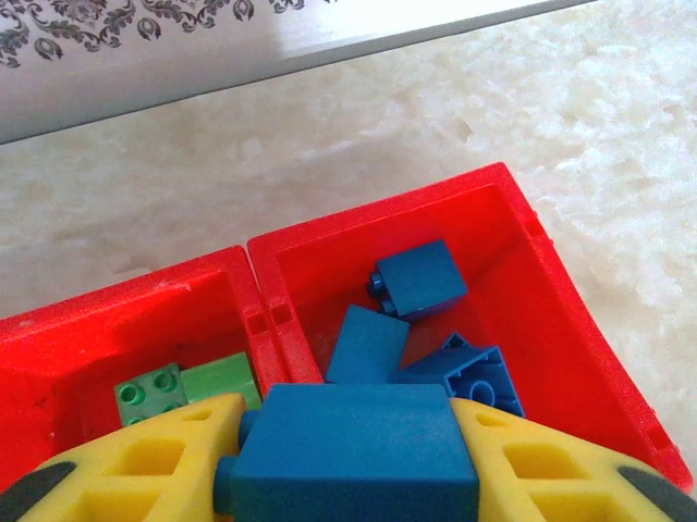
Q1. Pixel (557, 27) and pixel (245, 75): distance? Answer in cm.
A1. Looks like 24.4 centimeters.

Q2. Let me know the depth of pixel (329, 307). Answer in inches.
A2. The camera is 9.5 inches from pixel (329, 307).

